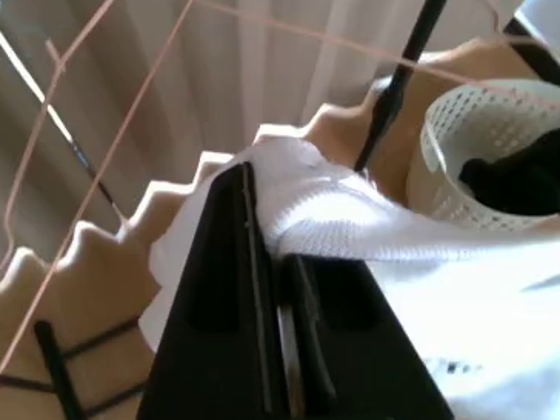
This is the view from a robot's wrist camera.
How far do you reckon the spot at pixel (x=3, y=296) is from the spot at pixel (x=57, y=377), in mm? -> The distance of the spot at pixel (x=3, y=296) from the spot at pixel (x=57, y=377) is about 289 millimetres.
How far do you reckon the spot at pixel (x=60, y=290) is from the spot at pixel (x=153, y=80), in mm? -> The distance of the spot at pixel (x=60, y=290) from the spot at pixel (x=153, y=80) is about 698 millimetres.
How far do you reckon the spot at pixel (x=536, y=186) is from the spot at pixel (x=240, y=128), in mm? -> The distance of the spot at pixel (x=536, y=186) from the spot at pixel (x=240, y=128) is about 724 millimetres.
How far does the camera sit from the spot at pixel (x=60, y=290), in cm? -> From where the picture was taken, the spot at pixel (x=60, y=290) is about 135.3 centimetres away.
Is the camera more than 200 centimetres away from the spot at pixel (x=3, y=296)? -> no
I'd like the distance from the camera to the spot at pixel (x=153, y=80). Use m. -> The spot at pixel (x=153, y=80) lies at roughly 1.001 metres from the camera.
